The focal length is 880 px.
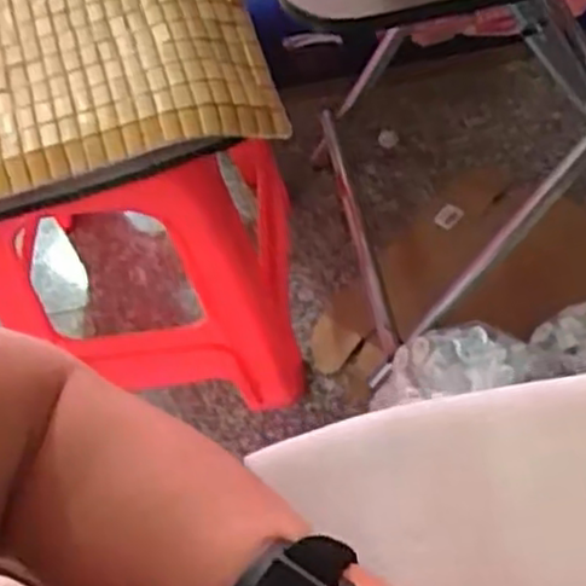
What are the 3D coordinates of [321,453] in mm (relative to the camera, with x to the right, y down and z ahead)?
(13, 69, 373)

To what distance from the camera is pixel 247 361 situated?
1.111m

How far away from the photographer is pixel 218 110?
0.876 m

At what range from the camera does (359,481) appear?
361mm

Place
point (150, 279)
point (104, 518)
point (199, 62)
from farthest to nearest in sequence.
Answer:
point (150, 279) > point (199, 62) > point (104, 518)

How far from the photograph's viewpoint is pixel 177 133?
34.84 inches

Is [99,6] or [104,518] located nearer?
[104,518]

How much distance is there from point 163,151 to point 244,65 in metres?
0.161

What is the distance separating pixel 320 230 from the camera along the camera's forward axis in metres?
1.454

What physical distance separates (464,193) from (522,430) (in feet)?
3.465

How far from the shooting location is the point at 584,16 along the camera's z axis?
4.624ft

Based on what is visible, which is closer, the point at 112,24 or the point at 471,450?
the point at 471,450

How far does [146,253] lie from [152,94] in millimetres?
542

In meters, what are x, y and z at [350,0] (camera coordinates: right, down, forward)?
(0.038, -0.190, 0.570)

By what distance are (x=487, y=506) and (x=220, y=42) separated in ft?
2.294

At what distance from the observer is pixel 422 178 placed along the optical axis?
1.416 m

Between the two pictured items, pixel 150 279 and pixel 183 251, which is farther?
pixel 150 279

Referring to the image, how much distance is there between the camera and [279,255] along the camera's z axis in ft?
4.246

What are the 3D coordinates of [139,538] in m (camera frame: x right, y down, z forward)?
(-0.055, 0.089, 0.323)

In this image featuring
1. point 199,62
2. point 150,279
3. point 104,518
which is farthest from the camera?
point 150,279

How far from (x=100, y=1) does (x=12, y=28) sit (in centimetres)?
9.6

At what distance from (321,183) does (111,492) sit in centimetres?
114.5

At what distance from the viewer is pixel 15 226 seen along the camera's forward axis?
2.930 ft
